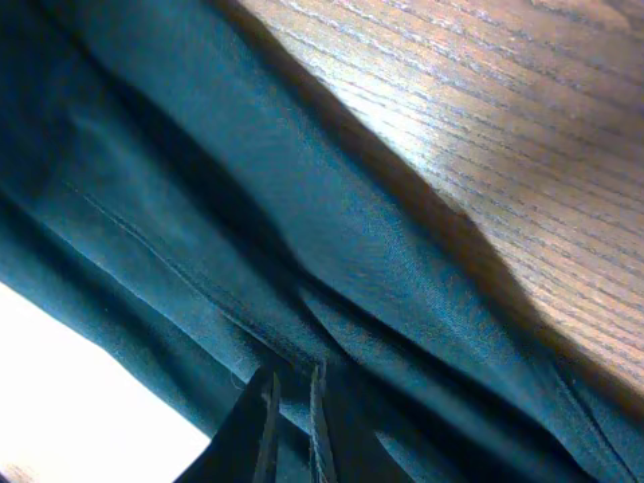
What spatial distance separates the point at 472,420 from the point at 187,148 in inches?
5.38

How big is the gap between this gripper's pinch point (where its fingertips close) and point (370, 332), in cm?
6.2

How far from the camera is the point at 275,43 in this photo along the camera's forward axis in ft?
0.434

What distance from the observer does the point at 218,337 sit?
0.551 feet

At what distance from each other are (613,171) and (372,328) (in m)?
0.084

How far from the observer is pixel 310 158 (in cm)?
14.0

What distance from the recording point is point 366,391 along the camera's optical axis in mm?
156

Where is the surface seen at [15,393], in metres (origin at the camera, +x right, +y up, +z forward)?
(-0.186, -0.093, 0.251)

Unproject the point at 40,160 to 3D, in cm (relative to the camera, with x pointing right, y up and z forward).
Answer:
(-11.6, 3.4, 17.1)

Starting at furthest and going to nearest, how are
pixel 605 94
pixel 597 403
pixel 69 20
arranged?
pixel 69 20, pixel 597 403, pixel 605 94

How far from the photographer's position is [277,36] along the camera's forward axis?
0.132 m

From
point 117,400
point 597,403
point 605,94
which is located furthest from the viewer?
point 117,400

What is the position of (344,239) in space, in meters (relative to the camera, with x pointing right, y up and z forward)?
(0.007, 0.001, 0.146)

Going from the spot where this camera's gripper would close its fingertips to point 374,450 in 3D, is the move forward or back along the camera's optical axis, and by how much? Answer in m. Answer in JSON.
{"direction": "back", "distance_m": 0.034}

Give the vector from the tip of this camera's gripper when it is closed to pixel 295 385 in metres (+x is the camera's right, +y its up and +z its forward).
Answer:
(-0.004, -0.020, 0.068)

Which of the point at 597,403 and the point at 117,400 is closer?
the point at 597,403

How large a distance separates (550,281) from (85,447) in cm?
25.7

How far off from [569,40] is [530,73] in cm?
1.0

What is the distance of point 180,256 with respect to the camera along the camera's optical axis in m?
0.163

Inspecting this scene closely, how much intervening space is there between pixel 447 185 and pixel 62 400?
0.237 m

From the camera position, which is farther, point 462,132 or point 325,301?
point 325,301

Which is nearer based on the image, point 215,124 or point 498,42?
point 498,42

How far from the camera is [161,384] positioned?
18.4 cm

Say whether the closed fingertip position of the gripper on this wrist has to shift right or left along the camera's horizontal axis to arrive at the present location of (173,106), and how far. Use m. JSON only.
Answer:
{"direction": "left", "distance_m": 0.046}

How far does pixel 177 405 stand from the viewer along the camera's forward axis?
0.609ft

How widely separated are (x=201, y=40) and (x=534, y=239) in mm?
119

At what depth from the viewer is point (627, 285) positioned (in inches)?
4.84
